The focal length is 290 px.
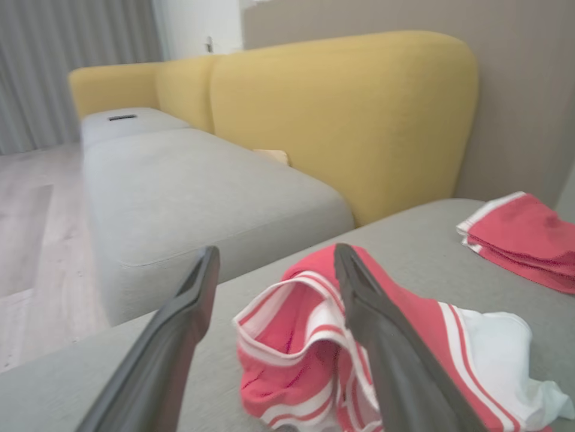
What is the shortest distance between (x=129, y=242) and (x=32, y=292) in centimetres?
72.0

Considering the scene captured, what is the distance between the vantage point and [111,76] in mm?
2262

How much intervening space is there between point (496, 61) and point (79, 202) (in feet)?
6.254

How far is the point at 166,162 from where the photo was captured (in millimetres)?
873

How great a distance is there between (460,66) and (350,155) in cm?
30.2

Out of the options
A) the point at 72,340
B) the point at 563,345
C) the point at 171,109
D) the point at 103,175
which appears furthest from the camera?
the point at 171,109

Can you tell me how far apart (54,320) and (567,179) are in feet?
4.754

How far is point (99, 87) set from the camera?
88.72 inches

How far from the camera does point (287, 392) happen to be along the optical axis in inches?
7.24

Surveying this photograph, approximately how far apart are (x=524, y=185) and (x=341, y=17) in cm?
81.7

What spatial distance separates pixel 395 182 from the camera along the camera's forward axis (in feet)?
2.311

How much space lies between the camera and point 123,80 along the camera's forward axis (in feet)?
7.564

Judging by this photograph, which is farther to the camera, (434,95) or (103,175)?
(103,175)

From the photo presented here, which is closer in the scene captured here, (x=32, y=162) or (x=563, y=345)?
(x=563, y=345)

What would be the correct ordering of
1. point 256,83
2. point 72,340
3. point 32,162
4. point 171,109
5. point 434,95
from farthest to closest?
point 32,162
point 171,109
point 256,83
point 72,340
point 434,95

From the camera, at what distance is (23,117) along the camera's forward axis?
269.4cm

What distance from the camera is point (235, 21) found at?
1707mm

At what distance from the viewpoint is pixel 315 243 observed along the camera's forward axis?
66.2cm

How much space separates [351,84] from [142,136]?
918 millimetres

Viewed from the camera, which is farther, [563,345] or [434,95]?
[434,95]

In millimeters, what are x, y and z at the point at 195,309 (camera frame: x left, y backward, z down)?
(25, -78, 25)

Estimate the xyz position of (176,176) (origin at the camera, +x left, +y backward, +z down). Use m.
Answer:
(0.290, -0.759, -0.103)

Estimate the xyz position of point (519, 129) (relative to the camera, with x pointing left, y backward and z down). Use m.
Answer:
(-0.547, -0.702, -0.204)
